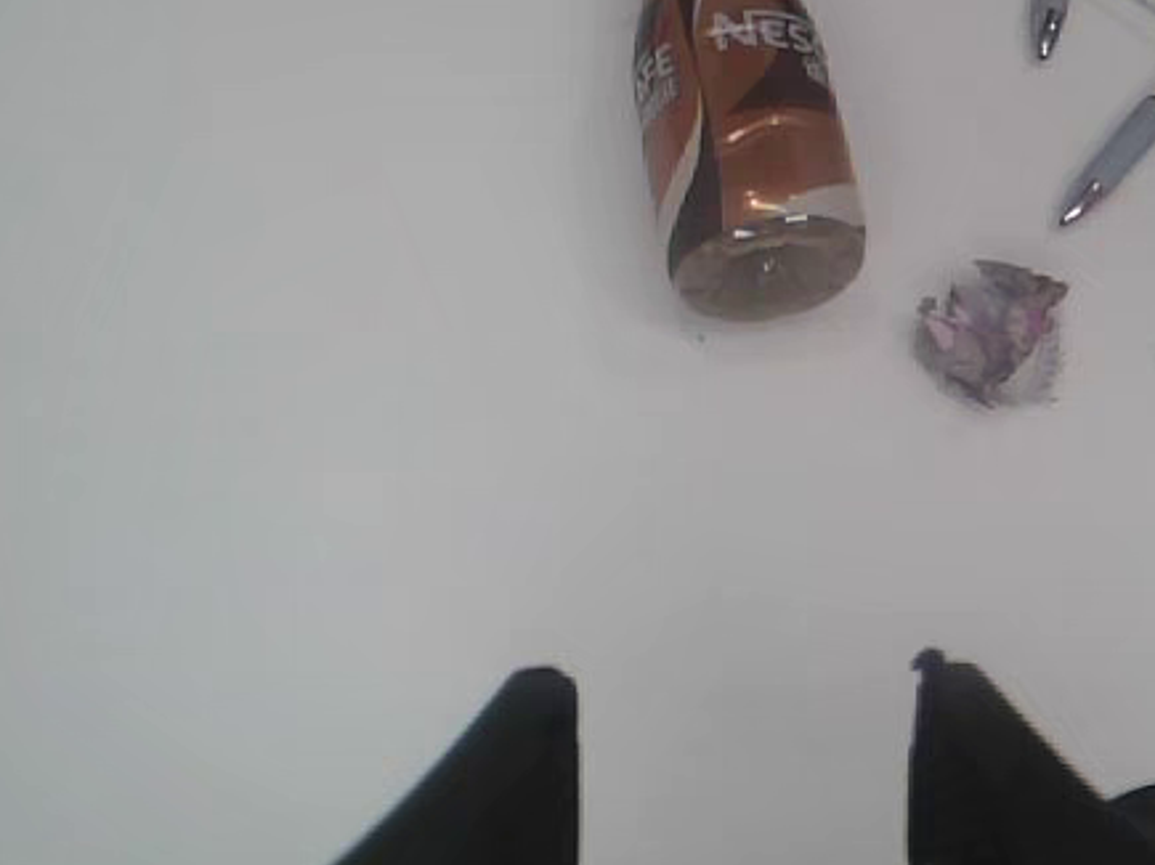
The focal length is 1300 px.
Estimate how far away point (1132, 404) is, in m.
0.393
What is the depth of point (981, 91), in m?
0.426
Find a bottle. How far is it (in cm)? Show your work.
Position in the image: (750, 165)
Endpoints: (634, 85), (822, 47)
Apparent size = sqrt((822 - 634)^2 + (85 - 47)^2) = 192 px
Real size ≈ 5.4 cm
Distance = focal length * real size / apparent size = 1300 * 5.4 / 192 = 36.6 cm
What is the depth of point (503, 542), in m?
0.363
